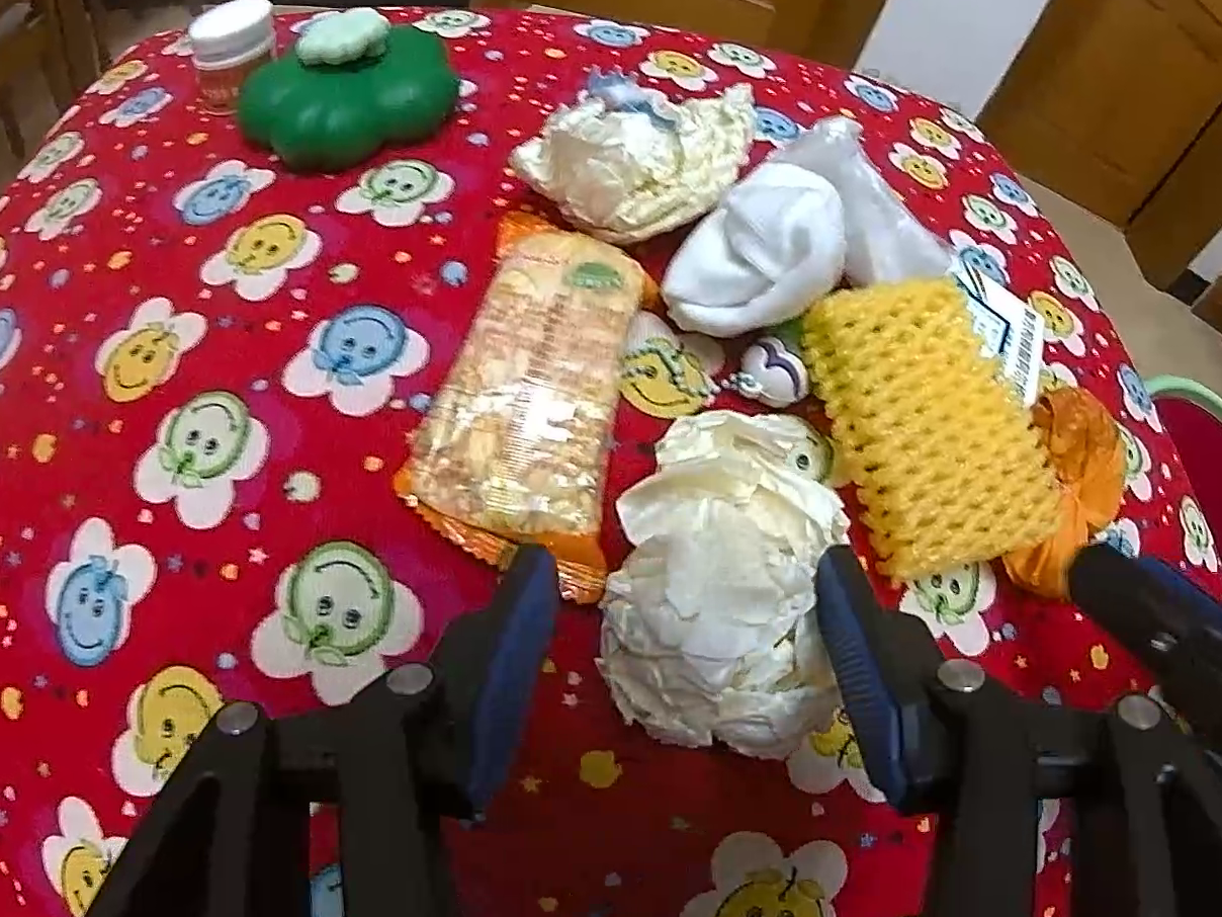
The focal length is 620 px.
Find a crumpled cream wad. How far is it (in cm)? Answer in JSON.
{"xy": [731, 571], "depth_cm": 10.6}
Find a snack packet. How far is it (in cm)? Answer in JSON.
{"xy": [530, 399], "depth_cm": 13.7}
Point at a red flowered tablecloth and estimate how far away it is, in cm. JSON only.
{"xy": [196, 298], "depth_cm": 14.5}
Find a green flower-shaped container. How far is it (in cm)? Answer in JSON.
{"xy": [348, 100], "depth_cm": 18.2}
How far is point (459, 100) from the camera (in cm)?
22.8
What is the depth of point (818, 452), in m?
0.173
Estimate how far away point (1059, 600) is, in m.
0.169
